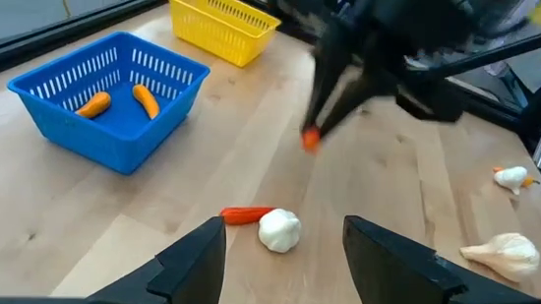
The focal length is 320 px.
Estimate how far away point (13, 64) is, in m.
0.341
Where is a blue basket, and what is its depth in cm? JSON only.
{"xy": [121, 62], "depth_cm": 36.0}
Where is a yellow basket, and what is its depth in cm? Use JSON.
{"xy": [224, 26], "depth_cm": 45.0}
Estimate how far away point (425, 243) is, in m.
0.337
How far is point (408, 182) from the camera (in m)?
0.406
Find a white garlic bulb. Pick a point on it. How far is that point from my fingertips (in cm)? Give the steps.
Where the fingertips would meet: at (283, 236), depth ~ 11.0 cm
White garlic bulb: at (510, 176), depth ~ 45.5 cm
Forward = object depth - fingertip depth = 45.5 - 11.0 = 34.5 cm
Right of the fingertips ~ 36.1 cm
Down from the fingertips ~ -2.5 cm
Straight-line distance = sqrt(forward**2 + right**2 + down**2) = sqrt(34.5**2 + 36.1**2 + (-2.5)**2) = 50.0 cm
